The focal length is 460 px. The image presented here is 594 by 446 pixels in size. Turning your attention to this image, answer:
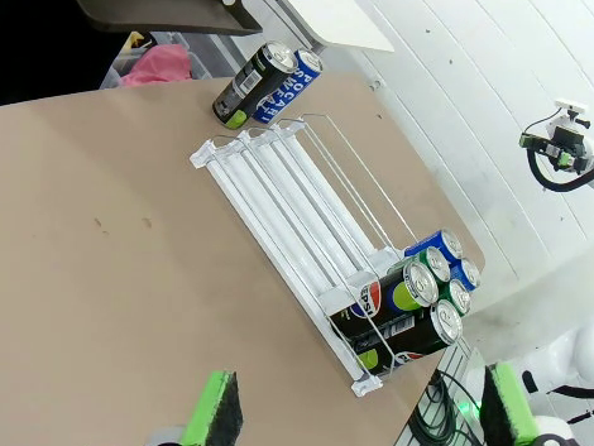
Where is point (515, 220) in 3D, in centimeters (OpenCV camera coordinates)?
(99.3, -1.6, 193.0)

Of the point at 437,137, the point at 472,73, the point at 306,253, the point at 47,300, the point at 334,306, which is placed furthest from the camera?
the point at 437,137

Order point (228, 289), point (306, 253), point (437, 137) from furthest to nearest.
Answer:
point (437, 137), point (306, 253), point (228, 289)

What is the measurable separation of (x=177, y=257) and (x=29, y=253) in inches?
6.41

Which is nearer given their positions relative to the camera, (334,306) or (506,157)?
(334,306)

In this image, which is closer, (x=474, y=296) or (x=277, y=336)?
(x=277, y=336)

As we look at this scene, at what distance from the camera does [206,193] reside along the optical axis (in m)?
0.563

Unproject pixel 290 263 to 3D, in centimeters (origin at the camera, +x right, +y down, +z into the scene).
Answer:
(-0.9, 5.2, 58.9)

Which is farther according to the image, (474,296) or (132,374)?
(474,296)

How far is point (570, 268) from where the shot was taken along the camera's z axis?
71.27 inches

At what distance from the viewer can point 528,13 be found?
1.653m

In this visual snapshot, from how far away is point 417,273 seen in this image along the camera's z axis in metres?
0.513

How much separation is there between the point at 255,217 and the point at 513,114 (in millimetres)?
1655

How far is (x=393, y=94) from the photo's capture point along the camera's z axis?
208.5 cm

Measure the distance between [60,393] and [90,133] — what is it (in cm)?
29.1

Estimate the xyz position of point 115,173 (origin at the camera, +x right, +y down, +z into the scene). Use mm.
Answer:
(-201, -56, 481)

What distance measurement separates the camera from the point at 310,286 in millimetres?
596

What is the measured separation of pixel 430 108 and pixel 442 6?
0.478m

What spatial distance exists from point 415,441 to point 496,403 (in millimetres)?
814

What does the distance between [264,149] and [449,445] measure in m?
0.721

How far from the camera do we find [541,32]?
1648 mm

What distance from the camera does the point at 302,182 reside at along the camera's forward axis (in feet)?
2.299

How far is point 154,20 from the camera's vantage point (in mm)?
591
